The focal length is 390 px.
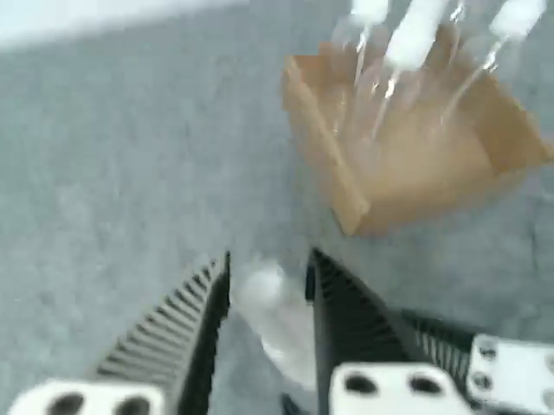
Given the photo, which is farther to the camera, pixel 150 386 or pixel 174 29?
pixel 174 29

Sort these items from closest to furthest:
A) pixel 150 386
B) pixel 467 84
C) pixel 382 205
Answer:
pixel 150 386
pixel 382 205
pixel 467 84

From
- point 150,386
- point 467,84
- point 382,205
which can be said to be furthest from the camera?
point 467,84

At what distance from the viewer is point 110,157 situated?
32.3 centimetres

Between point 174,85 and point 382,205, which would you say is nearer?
point 382,205

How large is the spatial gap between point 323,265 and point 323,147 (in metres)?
0.176

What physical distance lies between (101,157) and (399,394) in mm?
311

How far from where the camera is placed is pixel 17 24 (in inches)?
14.90

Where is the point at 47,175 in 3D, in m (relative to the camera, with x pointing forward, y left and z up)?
(0.315, 0.183, 0.028)

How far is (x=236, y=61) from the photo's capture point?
37.8cm

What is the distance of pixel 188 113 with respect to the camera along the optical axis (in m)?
0.345

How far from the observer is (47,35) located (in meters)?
0.392

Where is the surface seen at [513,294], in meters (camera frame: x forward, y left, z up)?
(0.260, -0.158, -0.056)

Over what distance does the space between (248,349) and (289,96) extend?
19.9 centimetres

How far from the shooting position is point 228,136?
0.334 m

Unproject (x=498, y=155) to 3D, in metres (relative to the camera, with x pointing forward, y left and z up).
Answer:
(0.314, -0.178, 0.044)

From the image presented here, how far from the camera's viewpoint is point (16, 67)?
1.213 ft

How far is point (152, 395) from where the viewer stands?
2.77 inches

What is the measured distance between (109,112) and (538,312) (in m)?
0.364

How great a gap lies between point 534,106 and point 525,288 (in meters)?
0.159

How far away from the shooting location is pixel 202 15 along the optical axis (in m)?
0.408

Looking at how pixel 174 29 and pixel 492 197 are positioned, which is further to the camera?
pixel 174 29

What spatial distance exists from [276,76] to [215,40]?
0.077m
